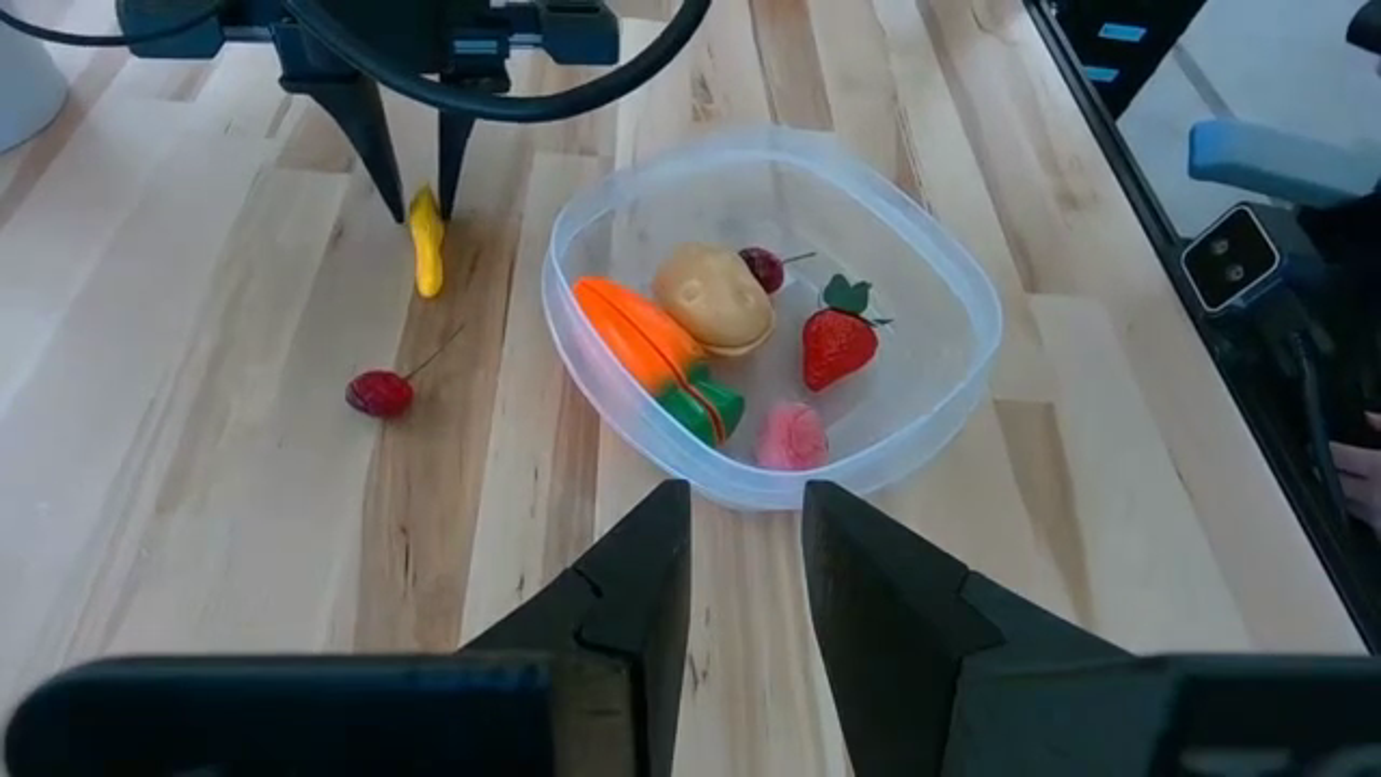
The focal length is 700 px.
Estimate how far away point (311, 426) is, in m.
0.278
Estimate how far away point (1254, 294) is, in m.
0.342
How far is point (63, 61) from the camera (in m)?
0.373
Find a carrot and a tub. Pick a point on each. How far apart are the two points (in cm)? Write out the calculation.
Carrot: at (637, 335), depth ≈ 27.1 cm
Tub: at (948, 281), depth ≈ 34.5 cm
Difference in the image plane ≈ 15.1 cm
Depth difference = 34.5 - 27.1 = 7.4 cm
Total distance = sqrt(difference in the image plane^2 + depth difference^2) = sqrt(15.1^2 + 7.4^2) = 16.8 cm
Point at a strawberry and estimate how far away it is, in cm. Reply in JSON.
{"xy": [838, 344], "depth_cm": 28.9}
